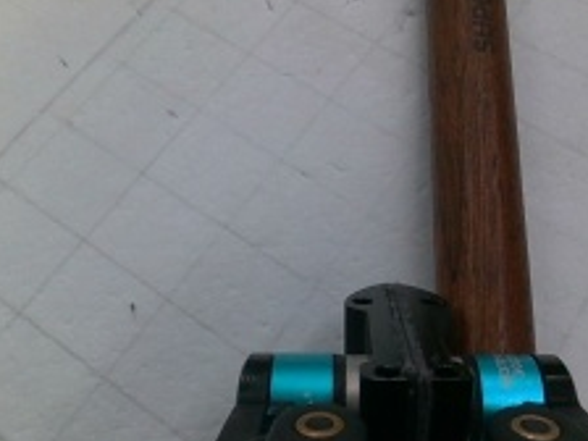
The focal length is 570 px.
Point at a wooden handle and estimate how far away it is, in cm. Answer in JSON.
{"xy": [476, 171], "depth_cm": 9.4}
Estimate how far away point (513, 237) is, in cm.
9.2
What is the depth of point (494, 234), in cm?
9.1
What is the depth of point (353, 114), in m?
0.130
